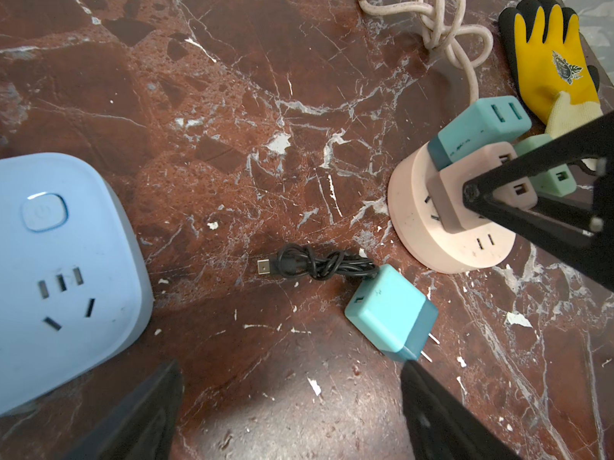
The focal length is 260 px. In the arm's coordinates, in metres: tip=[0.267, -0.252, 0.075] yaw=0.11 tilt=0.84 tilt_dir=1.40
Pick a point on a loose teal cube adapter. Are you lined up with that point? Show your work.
Loose teal cube adapter: at (391, 311)
Where the gripper would land if lowered vertically: (257, 355)
Error right in the image ≈ 0.076 m
Error up in the image ≈ 0.023 m
Image right, in the arm's axes = (cos(yaw), sin(yaw)) = (cos(0.11), sin(0.11)) = (0.994, 0.110)
Image up, in the arm's axes = (-sin(yaw), cos(yaw)) = (-0.110, 0.994)
Move = error right · image right + error up · image up = 0.076 · (0.994, 0.110) + 0.023 · (-0.110, 0.994) = (0.073, 0.031) m
Target = tip + move = (0.267, -0.252) + (0.073, 0.031) = (0.340, -0.221) m
Distance to move = √(0.073² + 0.031²) = 0.079 m
Lined up (within 0.02 m)? 0.079 ≥ 0.02, so no
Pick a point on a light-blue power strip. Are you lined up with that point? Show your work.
Light-blue power strip: at (24, 279)
Where the gripper would land if lowered vertically: (257, 355)
Error right in the image ≈ -0.106 m
Error up in the image ≈ 0.033 m
Image right, in the arm's axes = (cos(yaw), sin(yaw)) = (cos(0.11), sin(0.11)) = (0.994, 0.110)
Image up, in the arm's axes = (-sin(yaw), cos(yaw)) = (-0.110, 0.994)
Move = error right · image right + error up · image up = -0.106 · (0.994, 0.110) + 0.033 · (-0.110, 0.994) = (-0.109, 0.021) m
Target = tip + move = (0.267, -0.252) + (-0.109, 0.021) = (0.158, -0.231) m
Distance to move = √((-0.109)² + 0.021²) = 0.111 m
Lined up (within 0.02 m)? 0.111 ≥ 0.02, so no
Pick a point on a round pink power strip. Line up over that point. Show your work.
Round pink power strip: at (454, 246)
Where the gripper would land if lowered vertically: (257, 355)
Error right in the image ≈ 0.132 m
Error up in the image ≈ 0.065 m
Image right, in the arm's axes = (cos(yaw), sin(yaw)) = (cos(0.11), sin(0.11)) = (0.994, 0.110)
Image up, in the arm's axes = (-sin(yaw), cos(yaw)) = (-0.110, 0.994)
Move = error right · image right + error up · image up = 0.132 · (0.994, 0.110) + 0.065 · (-0.110, 0.994) = (0.124, 0.079) m
Target = tip + move = (0.267, -0.252) + (0.124, 0.079) = (0.391, -0.173) m
Distance to move = √(0.124² + 0.079²) = 0.147 m
Lined up before the move (within 0.02 m)? 0.147 ≥ 0.02, so no
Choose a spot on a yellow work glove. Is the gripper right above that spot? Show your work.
Yellow work glove: at (550, 68)
Where the gripper would land if lowered vertically: (257, 355)
Error right in the image ≈ 0.316 m
Error up in the image ≈ 0.275 m
Image right, in the arm's axes = (cos(yaw), sin(yaw)) = (cos(0.11), sin(0.11)) = (0.994, 0.110)
Image up, in the arm's axes = (-sin(yaw), cos(yaw)) = (-0.110, 0.994)
Move = error right · image right + error up · image up = 0.316 · (0.994, 0.110) + 0.275 · (-0.110, 0.994) = (0.284, 0.308) m
Target = tip + move = (0.267, -0.252) + (0.284, 0.308) = (0.551, 0.056) m
Distance to move = √(0.284² + 0.308²) = 0.419 m
Lined up (within 0.02 m)? 0.419 ≥ 0.02, so no
